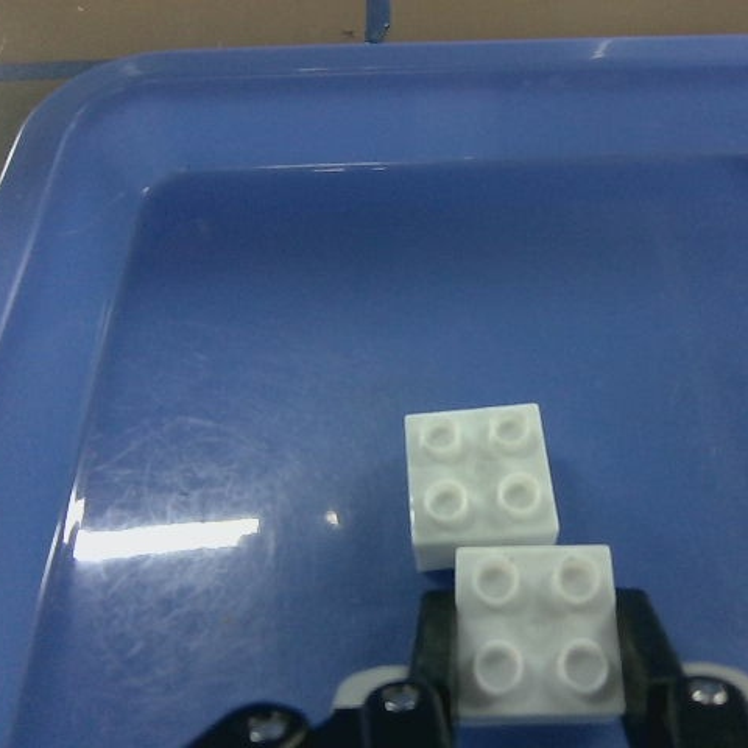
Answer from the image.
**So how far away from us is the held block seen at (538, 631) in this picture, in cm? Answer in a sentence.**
From where the picture was taken, the held block seen at (538, 631) is about 13.9cm away.

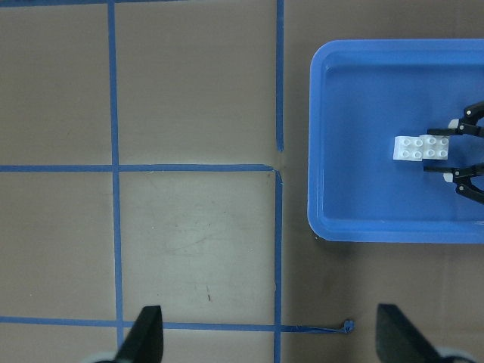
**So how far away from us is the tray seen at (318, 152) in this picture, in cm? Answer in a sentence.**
From where the picture was taken, the tray seen at (318, 152) is about 47.1cm away.

